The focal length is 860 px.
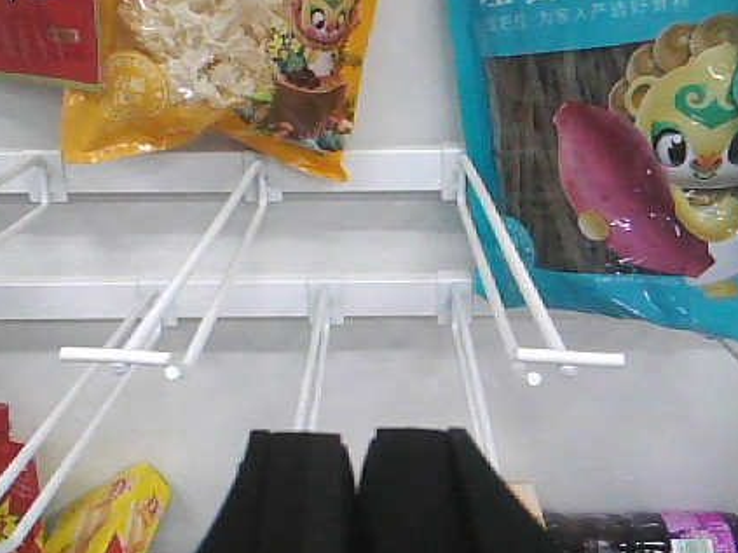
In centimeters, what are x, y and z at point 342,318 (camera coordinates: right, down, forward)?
(-1.9, 3.0, 63.2)

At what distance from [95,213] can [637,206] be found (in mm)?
377

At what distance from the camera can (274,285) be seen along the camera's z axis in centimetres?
62.5

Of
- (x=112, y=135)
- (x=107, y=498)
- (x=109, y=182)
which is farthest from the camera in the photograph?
(x=107, y=498)

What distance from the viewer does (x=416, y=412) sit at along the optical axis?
696 mm

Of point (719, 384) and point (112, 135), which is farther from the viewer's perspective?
point (719, 384)

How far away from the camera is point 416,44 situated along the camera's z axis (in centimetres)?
57.9

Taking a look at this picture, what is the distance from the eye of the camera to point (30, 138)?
59.8 cm

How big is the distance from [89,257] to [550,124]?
0.35m

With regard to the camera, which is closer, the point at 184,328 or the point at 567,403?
the point at 184,328

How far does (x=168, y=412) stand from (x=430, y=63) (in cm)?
34.6

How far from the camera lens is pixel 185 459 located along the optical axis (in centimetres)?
71.4

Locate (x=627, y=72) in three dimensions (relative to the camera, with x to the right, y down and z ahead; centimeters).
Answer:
(14.2, -11.3, 47.5)

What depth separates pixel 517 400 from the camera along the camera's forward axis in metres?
0.70

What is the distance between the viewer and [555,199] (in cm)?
52.5

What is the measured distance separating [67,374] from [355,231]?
0.841 ft

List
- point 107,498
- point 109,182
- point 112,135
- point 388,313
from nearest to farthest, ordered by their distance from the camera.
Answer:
point 112,135 < point 109,182 < point 388,313 < point 107,498

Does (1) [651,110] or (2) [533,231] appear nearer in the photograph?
(1) [651,110]

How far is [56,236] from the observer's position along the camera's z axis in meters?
0.63

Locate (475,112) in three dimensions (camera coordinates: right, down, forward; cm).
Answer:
(6.9, -10.8, 56.1)

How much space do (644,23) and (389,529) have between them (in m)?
0.43

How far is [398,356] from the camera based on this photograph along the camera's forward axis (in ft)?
2.22
